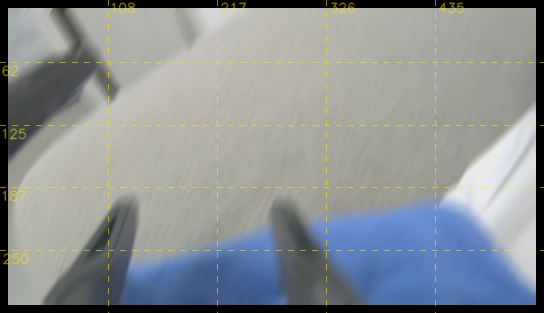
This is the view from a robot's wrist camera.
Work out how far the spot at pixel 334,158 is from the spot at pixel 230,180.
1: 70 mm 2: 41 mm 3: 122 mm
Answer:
1
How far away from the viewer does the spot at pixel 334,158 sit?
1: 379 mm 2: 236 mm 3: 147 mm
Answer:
2
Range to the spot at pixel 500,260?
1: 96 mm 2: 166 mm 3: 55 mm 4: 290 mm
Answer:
2
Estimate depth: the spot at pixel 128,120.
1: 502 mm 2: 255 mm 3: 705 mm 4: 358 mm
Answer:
4
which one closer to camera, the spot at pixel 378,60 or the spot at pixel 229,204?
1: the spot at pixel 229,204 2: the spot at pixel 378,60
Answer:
1
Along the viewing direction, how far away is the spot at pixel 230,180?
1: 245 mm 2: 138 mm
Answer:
1
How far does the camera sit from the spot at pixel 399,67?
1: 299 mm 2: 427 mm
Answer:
1
